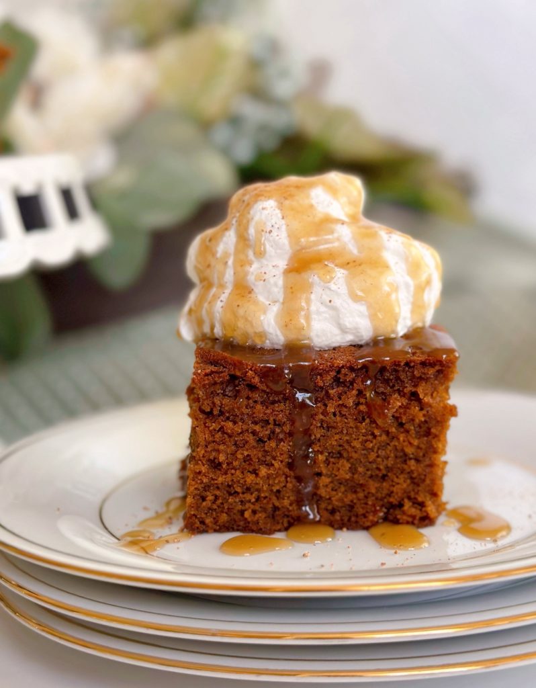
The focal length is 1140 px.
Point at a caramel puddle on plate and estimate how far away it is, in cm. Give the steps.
Location: (253, 545)
Edges: (219, 547), (291, 543)
Apparent span = sqrt((291 - 219)**2 + (547 - 543)**2) = 72 px
True span ~ 1.8 cm
Distance = focal length * true span / apparent span = 1140 * 1.8 / 72 = 28.5 cm
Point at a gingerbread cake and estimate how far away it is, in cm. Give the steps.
Location: (306, 384)
Edges: (301, 178), (322, 522)
Apparent span = sqrt((322 - 301)**2 + (522 - 178)**2) = 345 px
True span ~ 8.8 cm
Distance = focal length * true span / apparent span = 1140 * 8.8 / 345 = 29.1 cm
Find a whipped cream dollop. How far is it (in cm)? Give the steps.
Location: (307, 269)
Edges: (187, 269), (439, 269)
Apparent span = 439 - 187 = 252 px
True span ~ 6.4 cm
Distance = focal length * true span / apparent span = 1140 * 6.4 / 252 = 29.0 cm
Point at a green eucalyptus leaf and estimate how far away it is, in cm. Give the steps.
Location: (162, 174)
Edges: (97, 205), (215, 148)
Apparent span = sqrt((215 - 97)**2 + (205 - 148)**2) = 131 px
True span ~ 4.6 cm
Distance = focal length * true span / apparent span = 1140 * 4.6 / 131 = 40.0 cm
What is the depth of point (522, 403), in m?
0.364
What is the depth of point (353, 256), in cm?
28.9
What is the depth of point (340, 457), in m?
0.294
